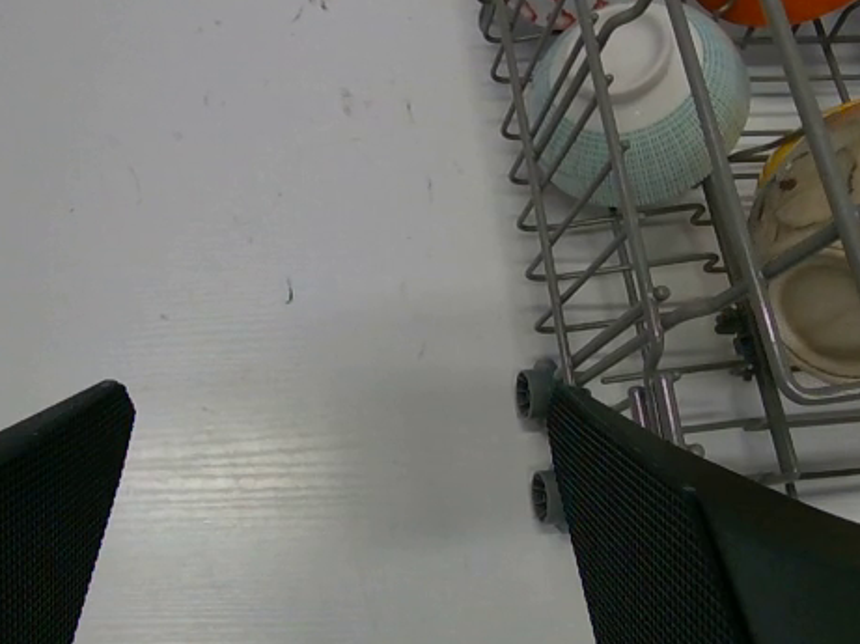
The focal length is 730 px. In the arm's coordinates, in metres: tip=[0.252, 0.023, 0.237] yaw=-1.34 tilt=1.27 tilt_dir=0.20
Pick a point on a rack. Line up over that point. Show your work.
Rack: at (651, 290)
Spot straight below the gripper: (314, 526)
Gap right in the picture ≈ 0.113 m
Gap up in the picture ≈ 0.065 m
Picture right, in the arm's axes = (cos(yaw), sin(yaw)) = (cos(-1.34), sin(-1.34)) = (0.229, -0.973)
Picture up, in the arm's axes = (-sin(yaw), cos(yaw)) = (0.973, 0.229)
Move = gap right × picture right + gap up × picture up = 0.113 × (0.229, -0.973) + 0.065 × (0.973, 0.229) = (0.089, -0.095) m
Target = tip + move = (0.252, 0.023) + (0.089, -0.095) = (0.341, -0.072) m
Length of the move = √(0.089² + (-0.095)²) = 0.130 m
Lined up to begin with (within 0.02 m)? 0.130 ≥ 0.02, so no
